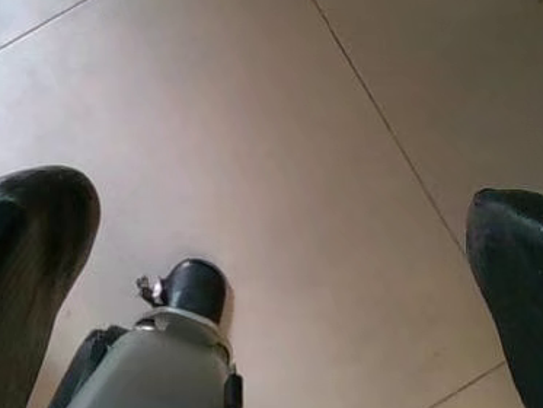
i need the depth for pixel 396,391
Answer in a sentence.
Looking through the camera, pixel 396,391 is about 0.695 meters away.

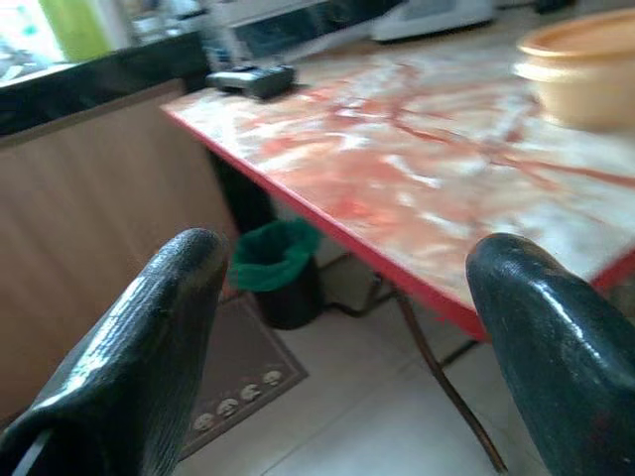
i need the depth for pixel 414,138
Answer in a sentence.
Looking through the camera, pixel 414,138 is about 0.365 meters away.

